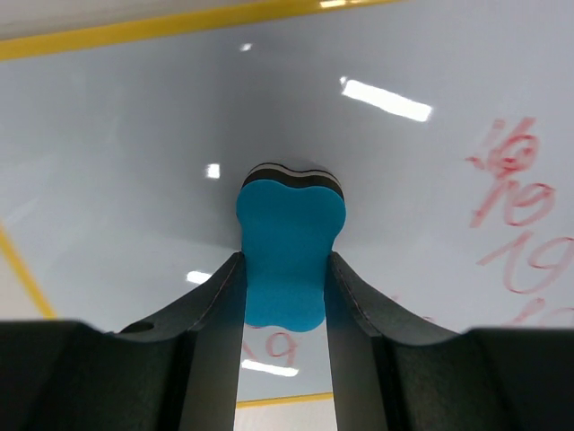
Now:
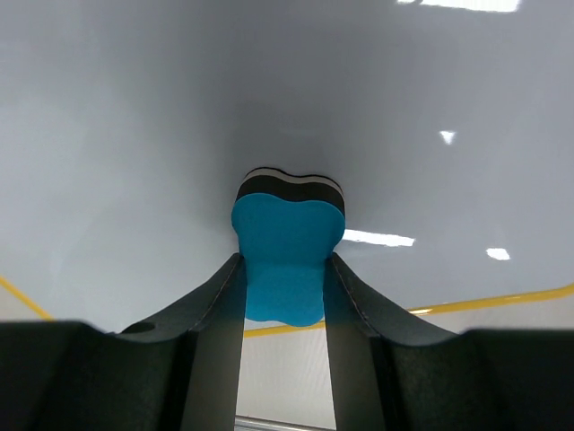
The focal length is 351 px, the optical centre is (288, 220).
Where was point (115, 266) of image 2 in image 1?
hidden
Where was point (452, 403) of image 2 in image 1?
on the gripper
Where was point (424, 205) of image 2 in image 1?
[508, 302]
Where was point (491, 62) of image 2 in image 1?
out of view
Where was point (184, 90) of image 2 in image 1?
[377, 199]
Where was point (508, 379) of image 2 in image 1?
on the gripper
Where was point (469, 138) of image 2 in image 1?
[553, 261]
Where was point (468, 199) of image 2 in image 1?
[538, 301]
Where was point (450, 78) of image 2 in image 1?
[556, 223]
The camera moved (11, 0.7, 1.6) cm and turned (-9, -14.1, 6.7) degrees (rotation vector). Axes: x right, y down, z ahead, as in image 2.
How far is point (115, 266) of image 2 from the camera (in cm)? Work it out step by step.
Match in image 1: hidden, so can't triangulate
Depth ≈ 18.7 cm
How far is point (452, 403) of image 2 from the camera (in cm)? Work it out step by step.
Match in image 1: it moves with the camera, so can't triangulate
Depth ≈ 3.9 cm
